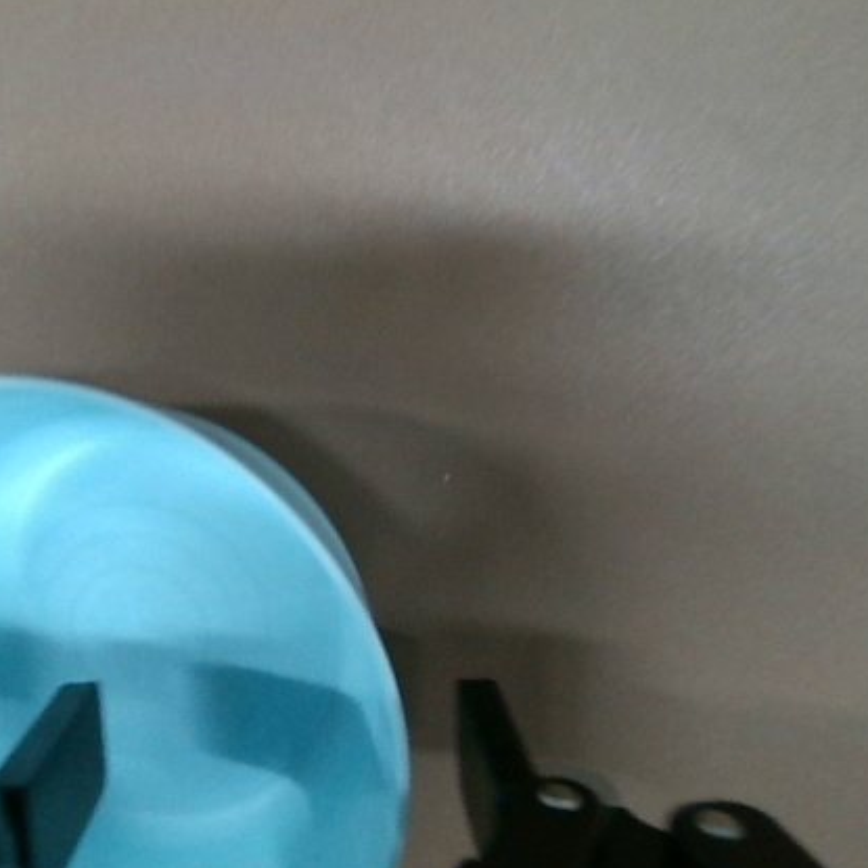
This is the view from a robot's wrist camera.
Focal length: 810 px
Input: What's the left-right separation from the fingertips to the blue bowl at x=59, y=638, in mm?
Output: left: 48 mm
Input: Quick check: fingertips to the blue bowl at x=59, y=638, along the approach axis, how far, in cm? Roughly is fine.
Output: roughly 1 cm
